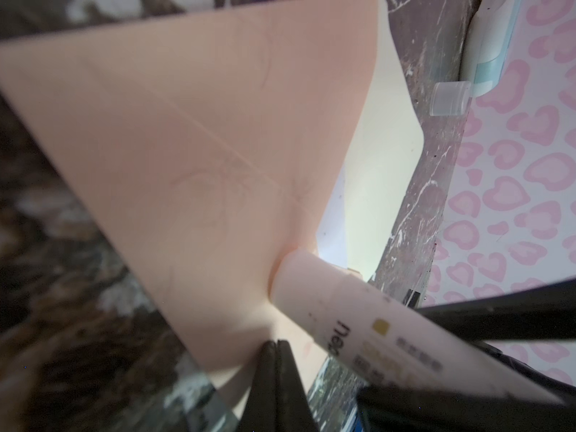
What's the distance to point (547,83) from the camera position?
48.8 cm
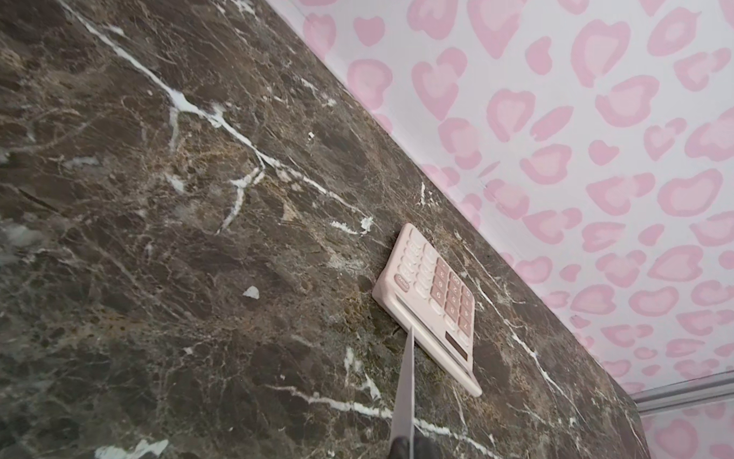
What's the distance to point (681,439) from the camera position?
60.0 cm
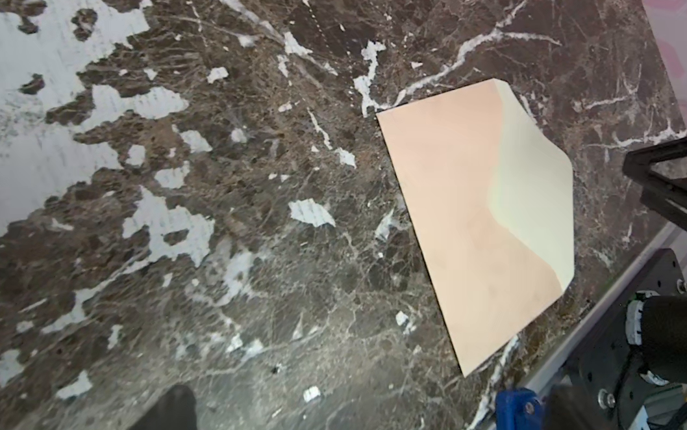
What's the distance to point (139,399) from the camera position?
19.1 cm
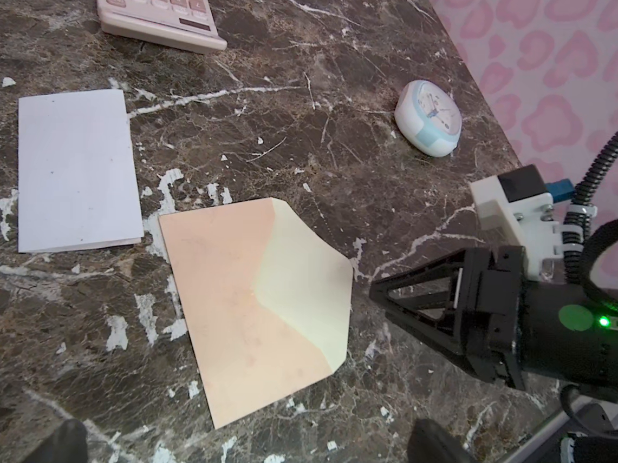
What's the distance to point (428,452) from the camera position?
9.1 cm
